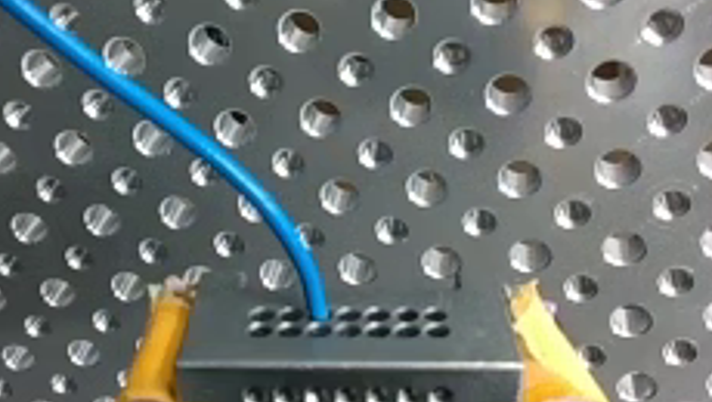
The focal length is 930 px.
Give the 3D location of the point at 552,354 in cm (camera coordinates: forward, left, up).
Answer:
(12.0, -2.5, -2.0)

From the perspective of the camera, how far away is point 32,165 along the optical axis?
0.22 m

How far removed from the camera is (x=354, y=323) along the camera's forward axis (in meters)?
0.12

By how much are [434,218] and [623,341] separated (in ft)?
0.18

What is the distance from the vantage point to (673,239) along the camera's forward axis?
204mm

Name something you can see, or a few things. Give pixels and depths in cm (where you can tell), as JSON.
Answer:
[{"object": "grey connector", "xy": [351, 357], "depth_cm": 11.2}, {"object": "blue cable", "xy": [57, 44]}]

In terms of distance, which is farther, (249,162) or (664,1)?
(249,162)

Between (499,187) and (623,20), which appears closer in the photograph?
(623,20)

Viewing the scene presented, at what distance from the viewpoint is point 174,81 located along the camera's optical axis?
204 mm

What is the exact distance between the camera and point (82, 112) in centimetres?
21.0

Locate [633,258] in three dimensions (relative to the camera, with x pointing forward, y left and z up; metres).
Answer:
(0.210, -0.062, -0.013)

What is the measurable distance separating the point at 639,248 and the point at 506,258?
0.03 metres

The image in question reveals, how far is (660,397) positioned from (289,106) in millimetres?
113

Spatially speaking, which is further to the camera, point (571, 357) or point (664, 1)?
point (664, 1)

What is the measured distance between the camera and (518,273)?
0.21m

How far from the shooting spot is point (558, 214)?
0.21 metres

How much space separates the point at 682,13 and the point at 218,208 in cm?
10.9

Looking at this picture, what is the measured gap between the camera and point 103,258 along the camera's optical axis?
231 millimetres
